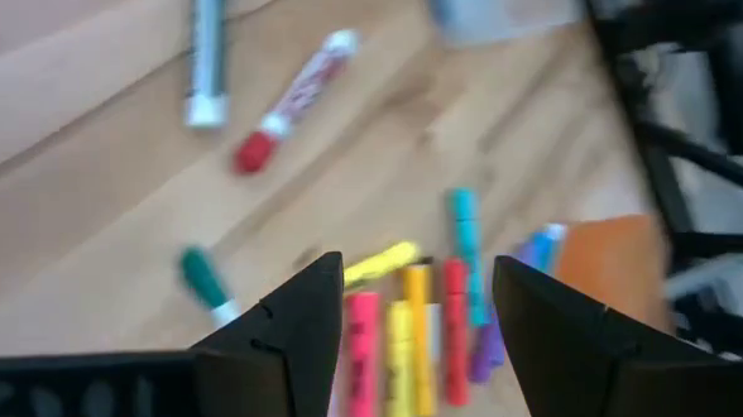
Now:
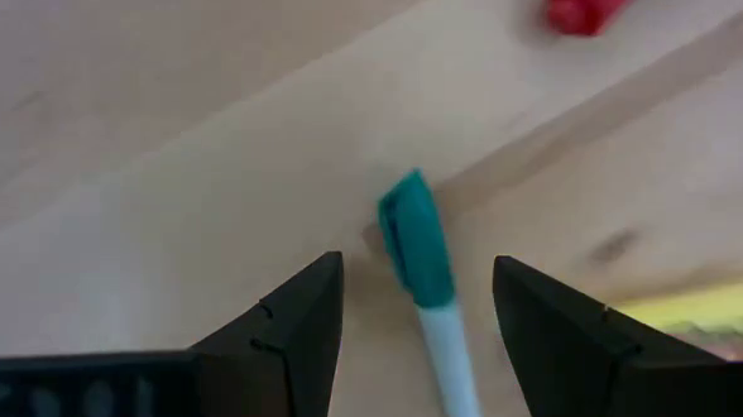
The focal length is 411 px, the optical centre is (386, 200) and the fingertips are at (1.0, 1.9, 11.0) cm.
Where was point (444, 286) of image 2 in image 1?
[222, 295]
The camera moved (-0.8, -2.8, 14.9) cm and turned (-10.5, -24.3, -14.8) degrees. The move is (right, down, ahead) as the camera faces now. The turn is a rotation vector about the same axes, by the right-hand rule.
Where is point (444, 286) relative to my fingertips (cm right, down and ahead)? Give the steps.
In image 1: (222, 295)
Lens distortion: small
Corrected for the turn = (222, 295) rotated by (10.5, 24.3, 14.8) degrees = (397, 194)
Shift in y = 194 − 286 = -92 px
Pixels from centre = 194 − 200 = -6 px
Depth = (focal length × move down − pixels from centre × move ahead) / shift = (411 × (-2.8) − (-6) × 14.9) / (-92) = (-1150.8 − (-89.4)) / (-92) = -1061.4 / (-92) = 11.5 cm
Right of the camera = (x − centre x) × depth / focal length = (444 − 386) × 11.5 / 411 = 1.6 cm
Down from the camera = (y − centre y) × depth / focal length = (286 − 200) × 11.5 / 411 = 2.4 cm
From the fingertips = (right, down, depth) − fingertips = (1.6, 2.4, 11.5) − (1.0, 1.9, 11.0) = (0.6, 0.5, 0.5) cm
Between the fingers? yes
